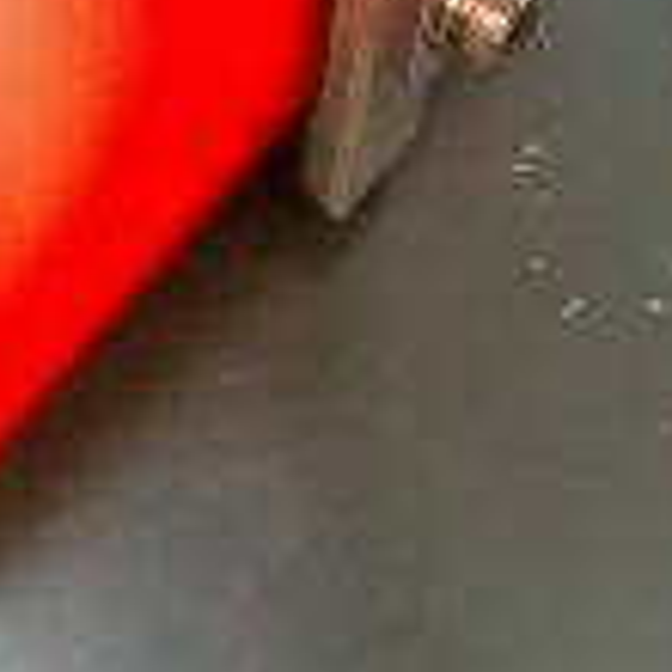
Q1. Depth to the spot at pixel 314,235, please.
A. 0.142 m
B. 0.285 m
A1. A. 0.142 m

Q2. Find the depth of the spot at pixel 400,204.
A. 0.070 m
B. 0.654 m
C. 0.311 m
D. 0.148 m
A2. D. 0.148 m

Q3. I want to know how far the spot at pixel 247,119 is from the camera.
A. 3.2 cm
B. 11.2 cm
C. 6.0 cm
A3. B. 11.2 cm

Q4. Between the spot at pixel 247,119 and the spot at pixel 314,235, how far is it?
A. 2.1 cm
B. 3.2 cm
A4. B. 3.2 cm

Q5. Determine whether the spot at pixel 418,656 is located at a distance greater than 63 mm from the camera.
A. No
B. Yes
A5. B. Yes

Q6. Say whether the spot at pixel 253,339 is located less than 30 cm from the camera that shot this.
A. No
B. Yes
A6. B. Yes

